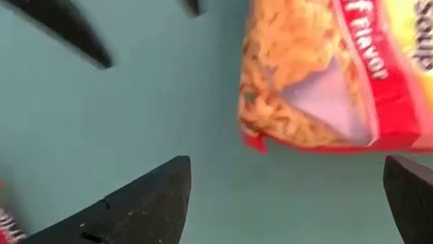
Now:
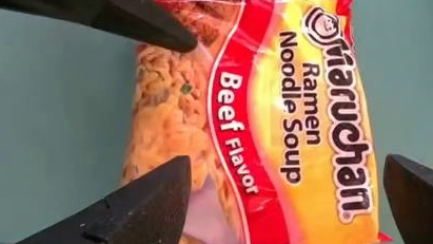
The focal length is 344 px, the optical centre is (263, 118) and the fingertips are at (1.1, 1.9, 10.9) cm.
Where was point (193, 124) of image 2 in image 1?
[317, 2]
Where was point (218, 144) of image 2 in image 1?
[344, 24]
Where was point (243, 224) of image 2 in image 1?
[369, 110]
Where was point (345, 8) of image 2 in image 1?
out of view
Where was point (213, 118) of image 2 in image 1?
out of view
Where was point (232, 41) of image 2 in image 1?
out of view
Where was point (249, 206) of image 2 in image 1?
[376, 91]
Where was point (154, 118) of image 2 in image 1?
out of view
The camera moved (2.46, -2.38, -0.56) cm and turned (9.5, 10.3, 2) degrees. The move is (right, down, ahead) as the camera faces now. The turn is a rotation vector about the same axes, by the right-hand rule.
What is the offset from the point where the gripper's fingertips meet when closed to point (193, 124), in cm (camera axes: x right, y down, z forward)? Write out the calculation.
In image 1: (317, 2)
Lens distortion: small
With the camera's turn undone = (317, 2) rotated by (-9.5, -10.3, -2) degrees = (251, 63)
Shift in y = 63 - 124 = -61 px
Pixels from centre = 63 - 118 = -55 px
Depth = (focal length · move down - pixels from centre · move ahead) / shift = (344 · (-2.38) - (-55) · (-0.56)) / (-61) = (-818.72 - 30.8) / (-61) = -849.52 / (-61) = 13.9 cm
Right of the camera = (x - centre x) · depth / focal length = (193 - 263) · 13.9 / 344 = -2.8 cm
Down from the camera = (y - centre y) · depth / focal length = (124 - 118) · 13.9 / 344 = 0.2 cm
Offset = (right, down, depth) - fingertips = (-2.8, 0.2, 13.9) - (1.1, 1.9, 10.9) = (-3.9, -1.7, 3.0) cm
Is that point where the fingertips would close? no
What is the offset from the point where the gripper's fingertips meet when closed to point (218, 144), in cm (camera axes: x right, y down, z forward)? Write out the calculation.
In image 1: (344, 24)
Lens distortion: small
With the camera's turn undone = (344, 24) rotated by (-9.5, -10.3, -2) degrees = (277, 83)
Shift in y = 83 - 144 = -61 px
Pixels from centre = 83 - 118 = -35 px
Depth = (focal length · move down - pixels from centre · move ahead) / shift = (344 · (-2.38) - (-35) · (-0.56)) / (-61) = (-818.72 - 19.6) / (-61) = -838.32 / (-61) = 13.7 cm
Right of the camera = (x - centre x) · depth / focal length = (218 - 263) · 13.7 / 344 = -1.8 cm
Down from the camera = (y - centre y) · depth / focal length = (144 - 118) · 13.7 / 344 = 1.0 cm
Offset = (right, down, depth) - fingertips = (-1.8, 1.0, 13.7) - (1.1, 1.9, 10.9) = (-2.9, -0.9, 2.8) cm
Is that point where the fingertips would close? no
